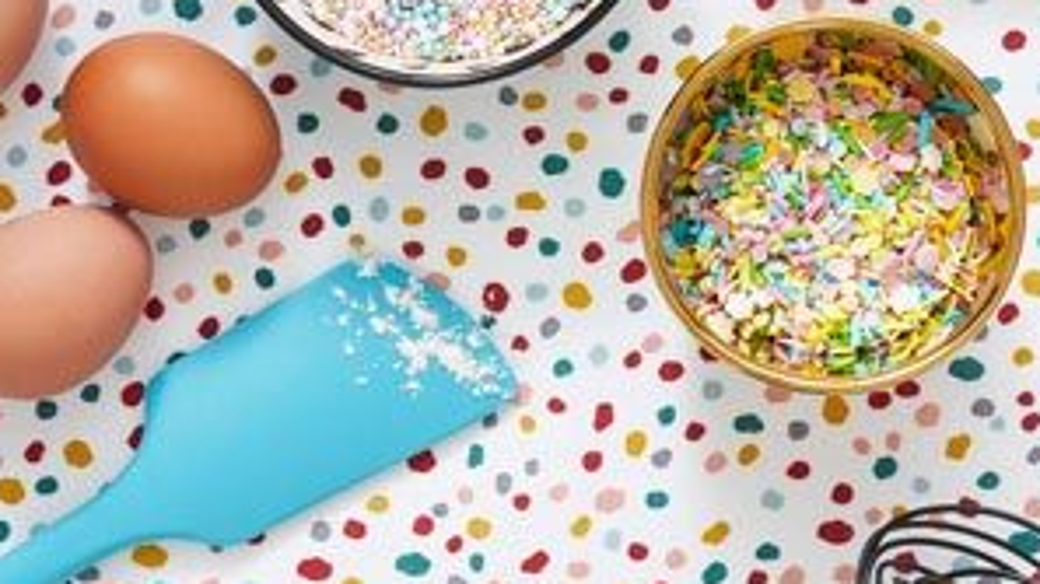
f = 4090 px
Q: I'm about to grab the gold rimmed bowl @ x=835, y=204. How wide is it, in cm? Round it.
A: Probably around 10 cm.
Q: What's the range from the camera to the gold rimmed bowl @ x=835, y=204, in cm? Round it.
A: I'd say 104 cm.
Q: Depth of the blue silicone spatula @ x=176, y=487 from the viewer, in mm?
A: Roughly 1053 mm.
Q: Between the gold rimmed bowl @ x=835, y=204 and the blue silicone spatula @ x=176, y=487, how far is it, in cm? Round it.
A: Approximately 18 cm.
